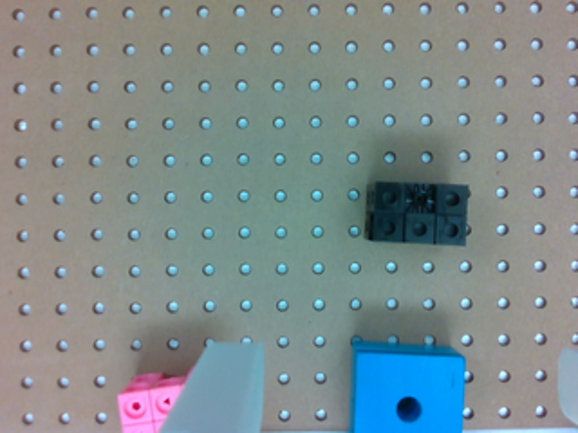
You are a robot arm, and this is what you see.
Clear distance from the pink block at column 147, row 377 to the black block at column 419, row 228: 7.2 in
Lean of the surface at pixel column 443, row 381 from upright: 89°
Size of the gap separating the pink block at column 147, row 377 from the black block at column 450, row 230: 7.8 in
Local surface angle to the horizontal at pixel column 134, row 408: 3°
